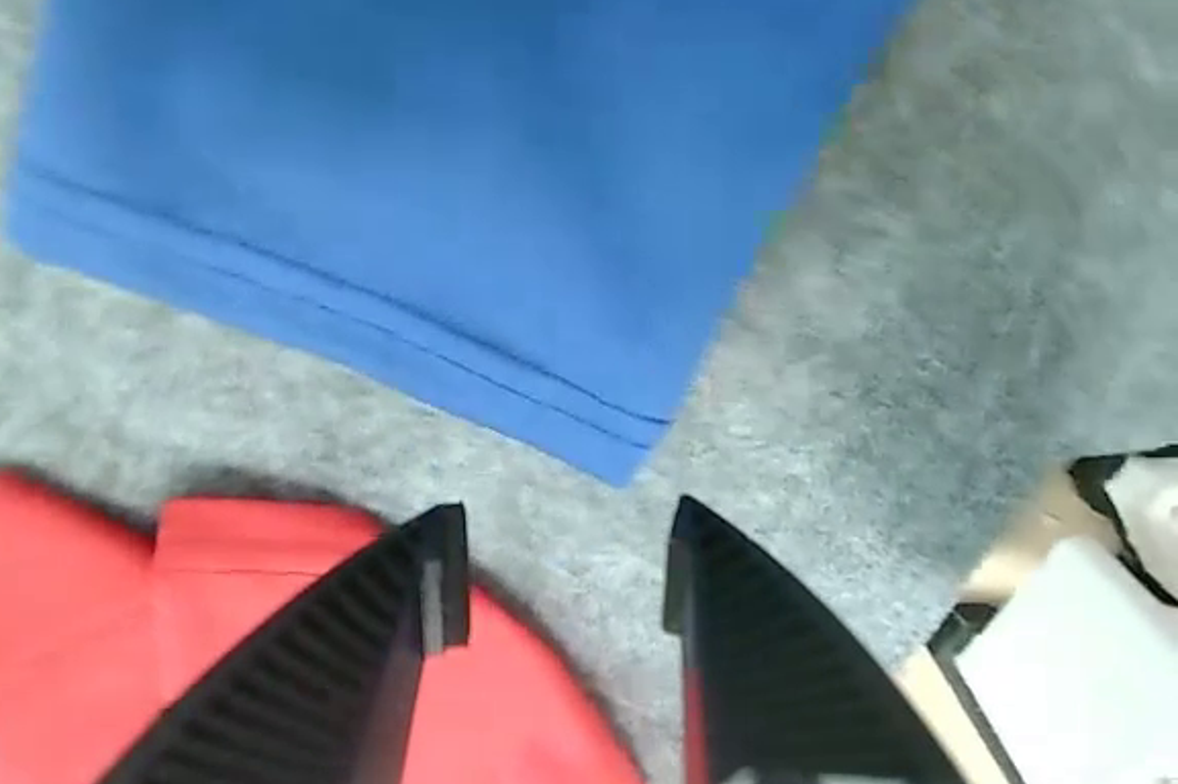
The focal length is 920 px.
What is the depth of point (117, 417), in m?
0.222
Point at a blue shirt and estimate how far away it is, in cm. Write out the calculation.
Location: (466, 129)
Opposite edges: (9, 183), (797, 183)
Size in pixels = 797 - 9 = 788 px
True size ~ 16.9 cm
Distance from the camera = focal length * true size / size in pixels = 920 * 16.9 / 788 = 19.7 cm
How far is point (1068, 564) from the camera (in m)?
0.193
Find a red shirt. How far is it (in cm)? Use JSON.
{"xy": [58, 642], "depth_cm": 22.2}
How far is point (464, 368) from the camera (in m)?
0.205
